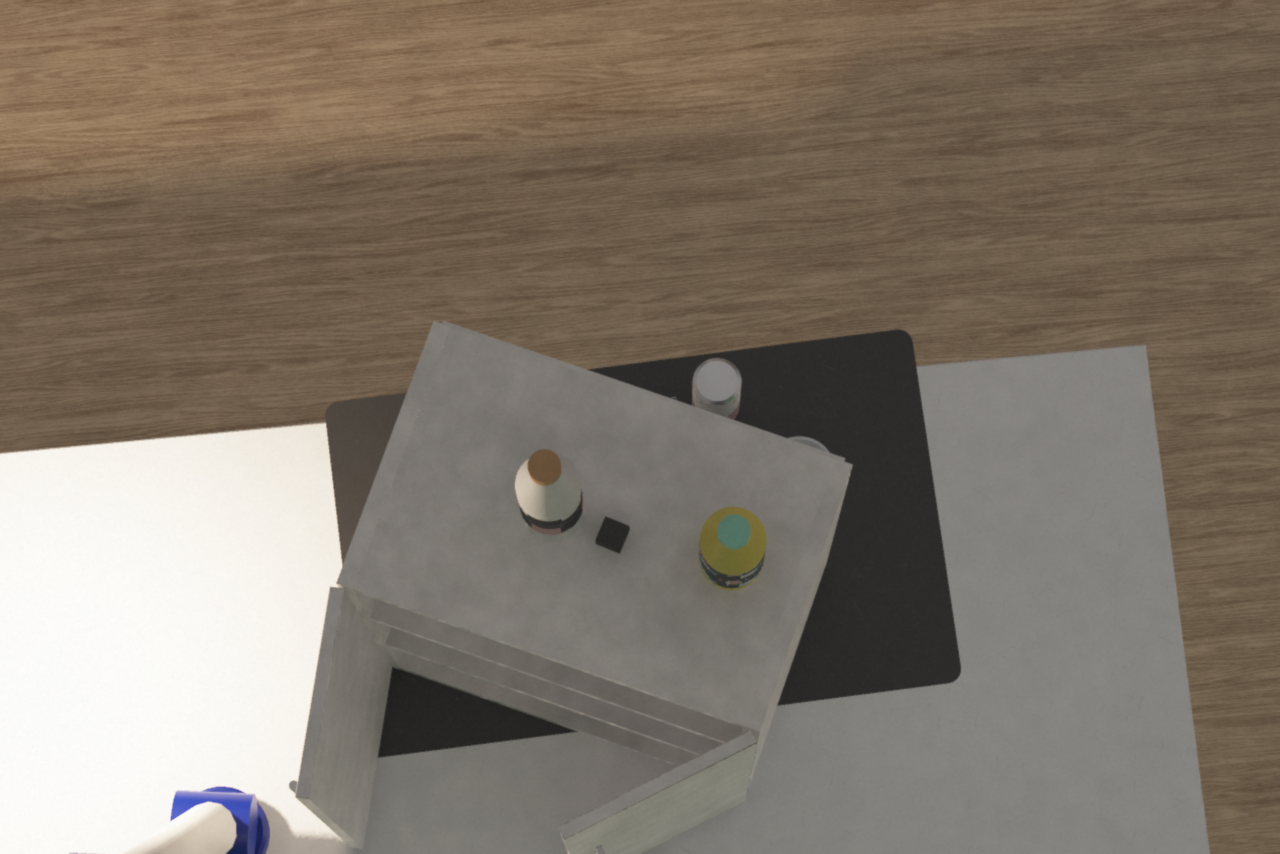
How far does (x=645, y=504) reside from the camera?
11.063 feet

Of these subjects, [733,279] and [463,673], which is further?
[733,279]

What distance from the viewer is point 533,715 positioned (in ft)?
12.857

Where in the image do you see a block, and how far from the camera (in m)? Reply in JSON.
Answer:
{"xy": [612, 535], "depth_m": 3.341}

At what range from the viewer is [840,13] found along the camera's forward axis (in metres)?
4.722

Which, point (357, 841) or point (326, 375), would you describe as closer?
point (357, 841)

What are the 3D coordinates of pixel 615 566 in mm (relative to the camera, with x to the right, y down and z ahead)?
(-23, 132, 3361)

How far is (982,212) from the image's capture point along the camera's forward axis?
4666mm

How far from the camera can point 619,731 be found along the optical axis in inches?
153.62

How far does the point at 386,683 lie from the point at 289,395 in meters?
0.820

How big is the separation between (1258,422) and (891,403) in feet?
2.655

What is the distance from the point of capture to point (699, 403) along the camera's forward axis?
388.6 centimetres

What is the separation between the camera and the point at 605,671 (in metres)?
3.341

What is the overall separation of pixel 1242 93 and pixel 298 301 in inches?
50.27

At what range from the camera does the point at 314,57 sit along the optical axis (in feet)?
15.474

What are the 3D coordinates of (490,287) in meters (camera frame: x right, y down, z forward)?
(-0.196, -0.183, 4.653)

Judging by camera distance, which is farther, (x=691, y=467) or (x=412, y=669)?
(x=412, y=669)

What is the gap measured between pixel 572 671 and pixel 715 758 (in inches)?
10.20

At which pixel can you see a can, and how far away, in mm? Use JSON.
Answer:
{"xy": [717, 387], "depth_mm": 3857}
